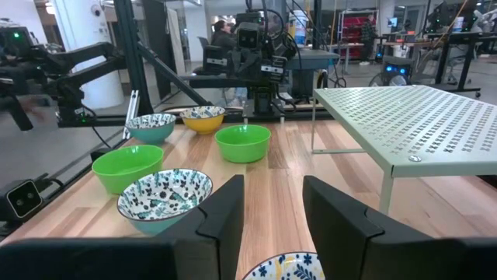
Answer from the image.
You're trying to reach the green bowl seen at [241, 148]. Move left or right? Answer in a sentence.
Answer:
For alignment with the green bowl seen at [241, 148], the direction of travel is left.
Give me the depth of the green bowl seen at [241, 148]. Answer in a sentence.
Answer:
In this image, the depth of the green bowl seen at [241, 148] is roughly 0.490 m.
